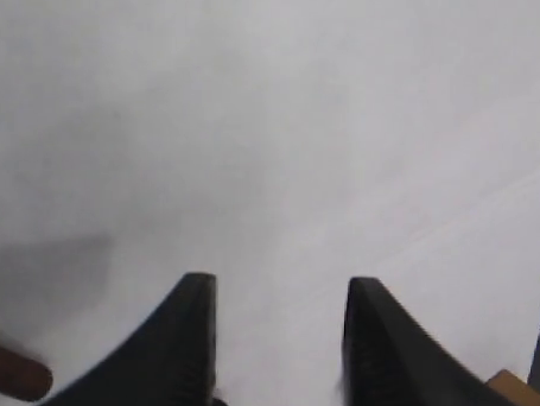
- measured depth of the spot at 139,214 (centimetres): 16
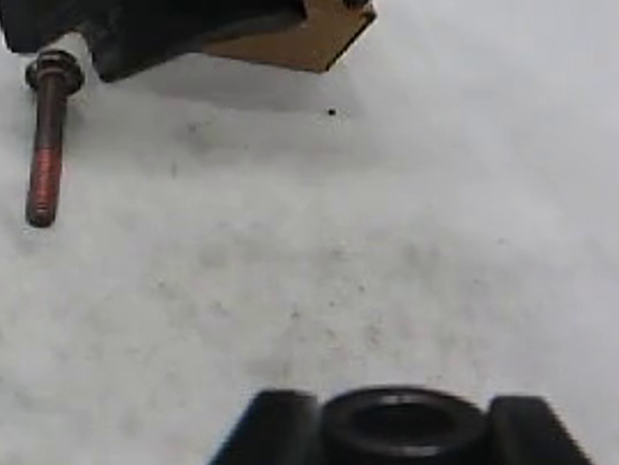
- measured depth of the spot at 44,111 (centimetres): 40
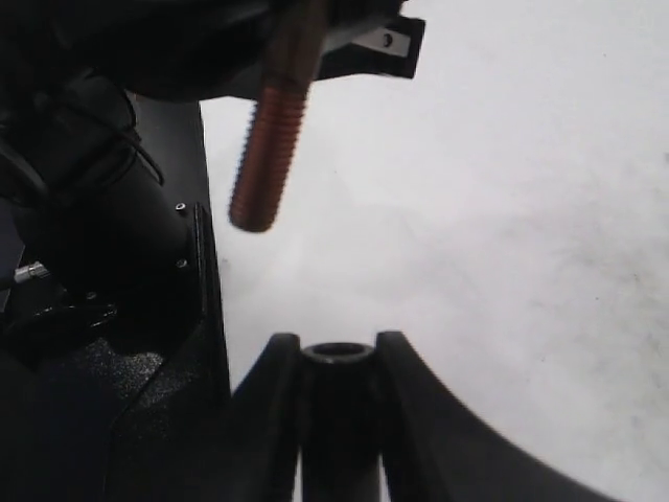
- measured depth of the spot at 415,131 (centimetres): 46
